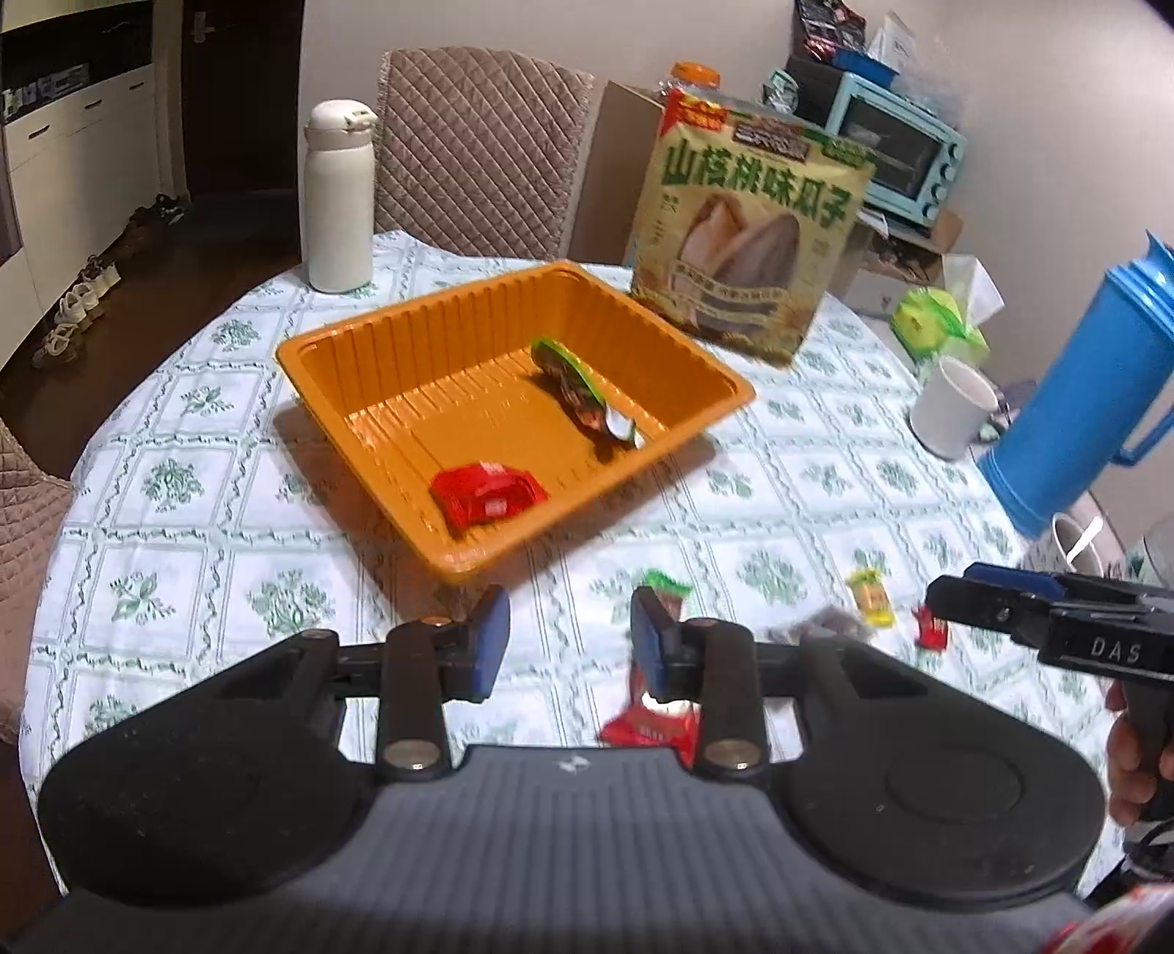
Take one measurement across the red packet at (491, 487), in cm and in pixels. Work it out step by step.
Real size ≈ 6.0 cm
Opposite edges: (439, 508), (529, 473)
Apparent size = sqrt((529 - 439)^2 + (508 - 473)^2) = 97 px
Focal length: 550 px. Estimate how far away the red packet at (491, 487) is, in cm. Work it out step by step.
Distance from the camera = focal length * real size / apparent size = 550 * 6.0 / 97 = 34.0 cm
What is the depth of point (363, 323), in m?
0.355
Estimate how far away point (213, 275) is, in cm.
178.2
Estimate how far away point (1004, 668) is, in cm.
32.2
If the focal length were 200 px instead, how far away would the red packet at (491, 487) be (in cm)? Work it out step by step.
Distance from the camera = focal length * real size / apparent size = 200 * 6.0 / 97 = 12.4 cm
